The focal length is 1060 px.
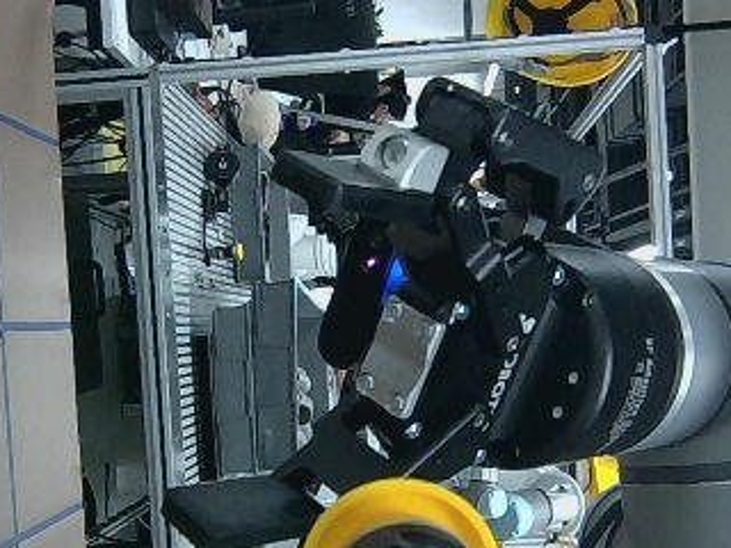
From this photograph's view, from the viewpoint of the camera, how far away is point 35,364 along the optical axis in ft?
4.142

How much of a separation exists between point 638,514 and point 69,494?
104.8 cm

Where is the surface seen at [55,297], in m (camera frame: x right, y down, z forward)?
(-0.398, 0.031, 1.357)

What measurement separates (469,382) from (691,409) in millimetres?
112

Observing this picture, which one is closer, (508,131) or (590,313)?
(508,131)

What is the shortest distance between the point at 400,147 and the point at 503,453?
10.5 centimetres

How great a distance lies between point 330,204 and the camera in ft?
0.865

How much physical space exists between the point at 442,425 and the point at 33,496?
3.384 ft

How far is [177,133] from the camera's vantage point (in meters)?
2.131

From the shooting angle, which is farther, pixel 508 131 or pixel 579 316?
pixel 579 316

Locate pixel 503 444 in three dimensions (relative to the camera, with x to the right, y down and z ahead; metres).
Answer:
(0.040, 0.050, 0.308)

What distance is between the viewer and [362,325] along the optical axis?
1.148ft

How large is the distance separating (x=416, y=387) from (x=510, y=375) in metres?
0.026

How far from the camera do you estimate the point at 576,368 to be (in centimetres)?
30.5

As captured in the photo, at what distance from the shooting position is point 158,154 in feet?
6.624

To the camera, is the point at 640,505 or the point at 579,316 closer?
the point at 579,316

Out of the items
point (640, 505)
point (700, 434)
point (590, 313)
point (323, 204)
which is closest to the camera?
point (323, 204)

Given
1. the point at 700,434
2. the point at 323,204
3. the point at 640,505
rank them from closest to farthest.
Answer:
the point at 323,204 < the point at 700,434 < the point at 640,505

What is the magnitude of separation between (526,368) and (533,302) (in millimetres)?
21

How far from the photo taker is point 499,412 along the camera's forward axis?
0.296m

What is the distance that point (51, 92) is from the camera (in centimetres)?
140.2

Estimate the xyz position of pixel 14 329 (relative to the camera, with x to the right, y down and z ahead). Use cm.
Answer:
(-40.4, 6.5, 121.4)

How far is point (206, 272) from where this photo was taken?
2.330m
